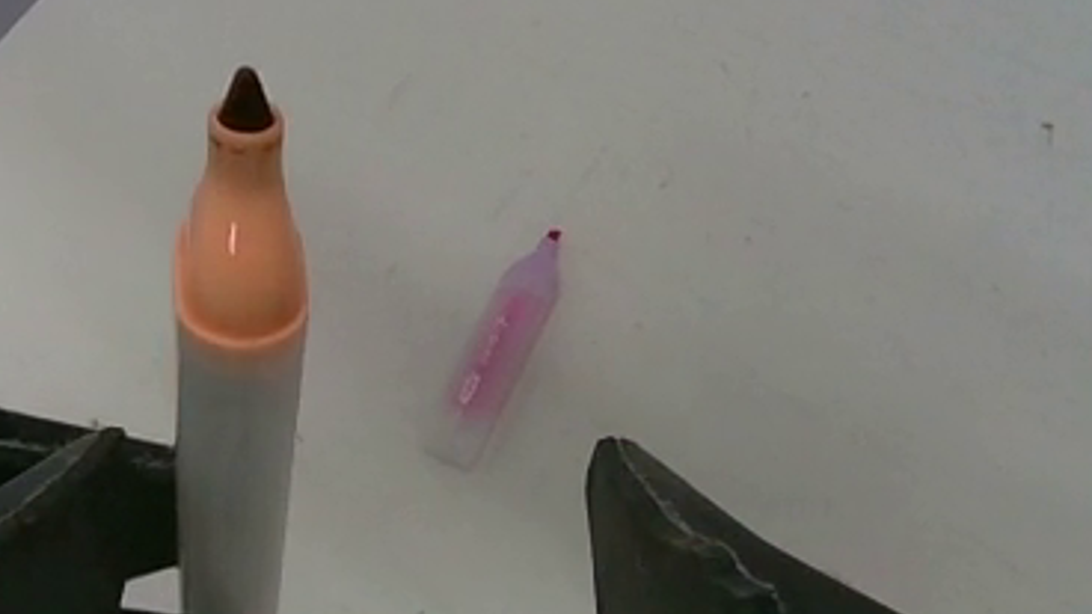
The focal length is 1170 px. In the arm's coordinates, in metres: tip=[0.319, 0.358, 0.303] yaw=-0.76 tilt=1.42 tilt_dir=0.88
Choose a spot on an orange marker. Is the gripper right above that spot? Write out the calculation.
Orange marker: pixel (238, 247)
Where the gripper would land: (358, 467)
Gap right in the picture ≈ 0.006 m, ignoring height (the point only appears left of the landing spot because of the viewpoint)
Gap up in the picture ≈ 0.006 m
Picture right, in the arm's axes = (cos(yaw), sin(yaw)) = (cos(-0.76), sin(-0.76)) = (0.725, -0.689)
Picture up, in the arm's axes = (-sin(yaw), cos(yaw)) = (0.689, 0.725)
Move = gap right × picture right + gap up × picture up = 0.006 × (0.725, -0.689) + 0.006 × (0.689, 0.725) = (0.008, 0.000) m
Goal = tip + move = (0.319, 0.358) + (0.008, 0.000) = (0.327, 0.358) m
Distance to move = √(0.008² + 0.000²) = 0.008 m
Lined up (within 0.02 m)? 0.008 < 0.02, so yes
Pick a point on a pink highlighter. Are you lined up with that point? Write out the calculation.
Pink highlighter: pixel (514, 318)
Where the gripper would land: (358, 467)
Gap right in the picture ≈ -0.052 m, ignoring height (the point only appears right of the landing spot because of the viewpoint)
Gap up in the picture ≈ 0.175 m
Picture right, in the arm's axes = (cos(yaw), sin(yaw)) = (cos(-0.76), sin(-0.76)) = (0.725, -0.689)
Picture up, in the arm's axes = (-sin(yaw), cos(yaw)) = (0.689, 0.725)
Move = gap right × picture right + gap up × picture up = -0.052 × (0.725, -0.689) + 0.175 × (0.689, 0.725) = (0.083, 0.163) m
Goal = tip + move = (0.319, 0.358) + (0.083, 0.163) = (0.402, 0.521) m
Distance to move = √(0.083² + 0.163²) = 0.183 m
Lined up (within 0.02 m)? 0.183 ≥ 0.02, so no
